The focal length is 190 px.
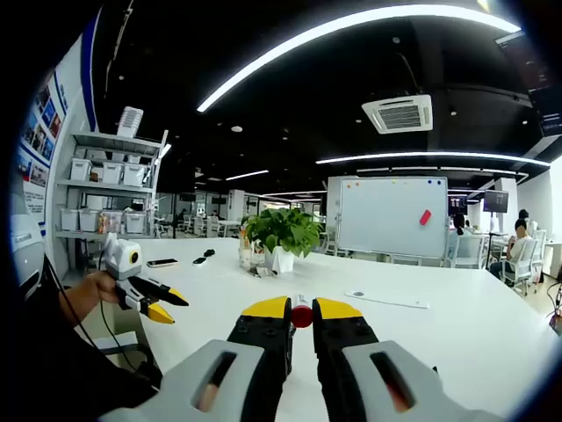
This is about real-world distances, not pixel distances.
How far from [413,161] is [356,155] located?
5.150 feet

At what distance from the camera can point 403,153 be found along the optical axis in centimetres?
338.7

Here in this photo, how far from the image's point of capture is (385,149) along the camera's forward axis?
354.4 centimetres

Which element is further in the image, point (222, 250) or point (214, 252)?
point (222, 250)

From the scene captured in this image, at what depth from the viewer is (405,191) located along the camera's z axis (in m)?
1.20

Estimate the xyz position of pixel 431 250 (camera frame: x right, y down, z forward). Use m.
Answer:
(0.985, 0.257, 1.050)

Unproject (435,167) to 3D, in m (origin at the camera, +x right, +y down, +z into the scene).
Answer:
(3.880, -1.290, 3.880)

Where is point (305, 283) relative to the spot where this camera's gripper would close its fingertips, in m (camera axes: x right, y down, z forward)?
(0.029, 0.216, 0.566)

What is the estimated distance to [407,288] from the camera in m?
0.58

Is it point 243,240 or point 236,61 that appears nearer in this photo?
point 243,240

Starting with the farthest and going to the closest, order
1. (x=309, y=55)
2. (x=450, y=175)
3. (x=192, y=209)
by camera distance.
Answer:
(x=192, y=209)
(x=450, y=175)
(x=309, y=55)

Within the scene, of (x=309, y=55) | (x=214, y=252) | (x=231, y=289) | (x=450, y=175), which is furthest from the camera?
(x=450, y=175)

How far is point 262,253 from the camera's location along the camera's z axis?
3.037ft

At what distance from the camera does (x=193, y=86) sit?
1953 millimetres

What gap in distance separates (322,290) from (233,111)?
10.266 ft

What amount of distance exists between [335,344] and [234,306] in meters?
0.48

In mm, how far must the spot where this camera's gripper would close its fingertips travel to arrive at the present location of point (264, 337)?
69

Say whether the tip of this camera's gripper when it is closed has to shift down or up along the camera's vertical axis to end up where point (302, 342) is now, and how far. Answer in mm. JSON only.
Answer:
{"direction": "down", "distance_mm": 207}

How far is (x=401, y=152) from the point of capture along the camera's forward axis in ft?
11.19

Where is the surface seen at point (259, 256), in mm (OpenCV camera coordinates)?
(-180, 213, 917)

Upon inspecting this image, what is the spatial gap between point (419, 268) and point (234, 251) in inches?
46.99

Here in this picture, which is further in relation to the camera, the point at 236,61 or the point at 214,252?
the point at 236,61

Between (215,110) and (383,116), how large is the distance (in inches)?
105.83

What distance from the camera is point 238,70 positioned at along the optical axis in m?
1.58

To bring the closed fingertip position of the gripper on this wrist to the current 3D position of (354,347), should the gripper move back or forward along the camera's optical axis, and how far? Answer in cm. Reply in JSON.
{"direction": "back", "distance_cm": 7.4}

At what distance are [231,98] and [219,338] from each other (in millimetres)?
3020

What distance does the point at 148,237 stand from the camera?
5.248 ft
